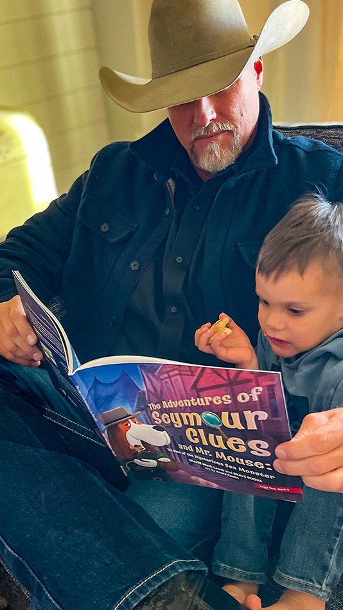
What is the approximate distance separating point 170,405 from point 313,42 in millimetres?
1194

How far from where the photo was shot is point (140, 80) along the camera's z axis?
3.88 feet

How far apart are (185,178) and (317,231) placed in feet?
0.96

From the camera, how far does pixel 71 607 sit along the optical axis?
0.72 meters

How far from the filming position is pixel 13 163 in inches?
78.3

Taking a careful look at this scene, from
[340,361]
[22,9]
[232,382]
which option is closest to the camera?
[232,382]

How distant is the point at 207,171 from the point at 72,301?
1.16 feet

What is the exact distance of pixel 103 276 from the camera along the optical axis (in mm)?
1163

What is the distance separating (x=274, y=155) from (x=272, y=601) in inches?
26.0

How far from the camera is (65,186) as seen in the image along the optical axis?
244 centimetres

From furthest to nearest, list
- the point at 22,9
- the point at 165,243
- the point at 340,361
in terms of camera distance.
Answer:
the point at 22,9 → the point at 165,243 → the point at 340,361

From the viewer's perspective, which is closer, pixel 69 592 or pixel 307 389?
pixel 69 592

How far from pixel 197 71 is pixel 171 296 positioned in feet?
1.18

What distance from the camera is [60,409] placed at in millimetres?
1054

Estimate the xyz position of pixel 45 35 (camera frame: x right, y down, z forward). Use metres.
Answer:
(-0.43, -0.92, 2.19)

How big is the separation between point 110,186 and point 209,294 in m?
0.30

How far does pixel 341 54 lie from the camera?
1.56 metres

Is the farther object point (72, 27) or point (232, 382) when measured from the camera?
point (72, 27)

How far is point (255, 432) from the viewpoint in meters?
0.69

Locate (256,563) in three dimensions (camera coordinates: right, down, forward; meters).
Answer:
(0.12, 0.36, 0.85)

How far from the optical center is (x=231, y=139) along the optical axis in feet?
3.34

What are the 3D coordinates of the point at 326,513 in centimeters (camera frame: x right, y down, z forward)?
(20, 27, 81)

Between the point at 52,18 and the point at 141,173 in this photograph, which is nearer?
the point at 141,173
